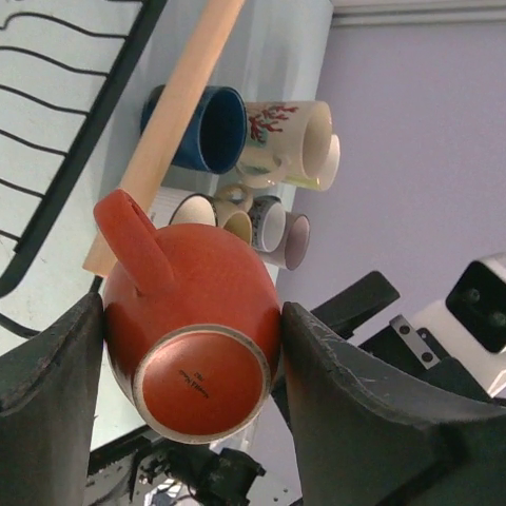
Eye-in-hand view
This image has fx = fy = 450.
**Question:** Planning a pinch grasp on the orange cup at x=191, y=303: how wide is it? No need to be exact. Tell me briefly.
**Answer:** It measures about 5 cm.

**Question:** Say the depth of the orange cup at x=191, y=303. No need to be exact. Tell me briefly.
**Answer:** 12 cm, roughly.

